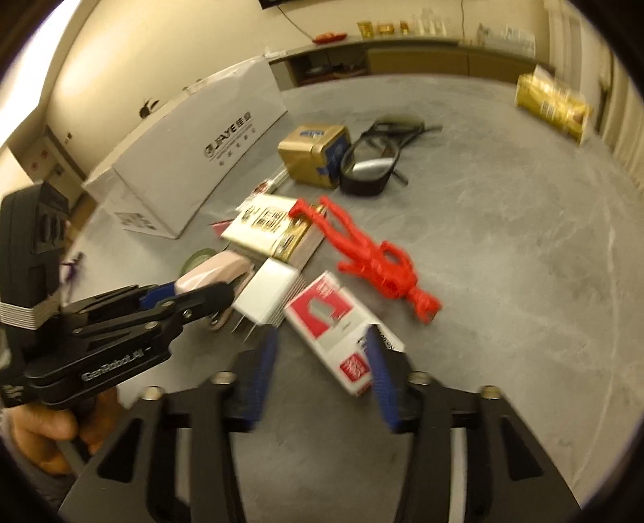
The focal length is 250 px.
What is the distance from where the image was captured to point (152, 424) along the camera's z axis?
0.163 feet

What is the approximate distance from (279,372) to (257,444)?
0.052 m

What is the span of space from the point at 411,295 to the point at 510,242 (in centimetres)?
9.7

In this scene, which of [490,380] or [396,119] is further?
[396,119]

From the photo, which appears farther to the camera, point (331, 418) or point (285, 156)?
point (285, 156)

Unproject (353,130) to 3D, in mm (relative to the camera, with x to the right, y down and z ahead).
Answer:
(45, -173, 282)

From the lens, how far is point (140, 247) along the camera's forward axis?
0.951 ft

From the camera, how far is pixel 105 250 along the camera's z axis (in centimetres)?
34.2

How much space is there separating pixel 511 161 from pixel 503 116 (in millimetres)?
135

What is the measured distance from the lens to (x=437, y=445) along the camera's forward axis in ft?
0.154

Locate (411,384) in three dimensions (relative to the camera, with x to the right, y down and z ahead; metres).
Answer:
(0.032, 0.040, 0.074)

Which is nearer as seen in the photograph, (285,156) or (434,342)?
(434,342)

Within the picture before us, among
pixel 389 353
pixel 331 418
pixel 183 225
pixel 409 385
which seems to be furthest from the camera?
pixel 183 225

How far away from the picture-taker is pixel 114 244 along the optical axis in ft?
1.100

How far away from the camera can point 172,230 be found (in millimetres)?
252

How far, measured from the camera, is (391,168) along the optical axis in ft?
0.618

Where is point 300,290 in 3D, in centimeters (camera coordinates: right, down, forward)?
(-1.2, 1.5, 16.2)

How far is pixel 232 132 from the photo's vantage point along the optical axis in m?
0.292

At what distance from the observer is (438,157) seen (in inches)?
8.43

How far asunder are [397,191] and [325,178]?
6.5cm

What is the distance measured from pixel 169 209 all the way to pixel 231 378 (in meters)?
0.241

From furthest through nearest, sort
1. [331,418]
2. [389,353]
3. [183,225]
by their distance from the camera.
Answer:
[183,225], [331,418], [389,353]

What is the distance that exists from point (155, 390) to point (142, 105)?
3188 millimetres
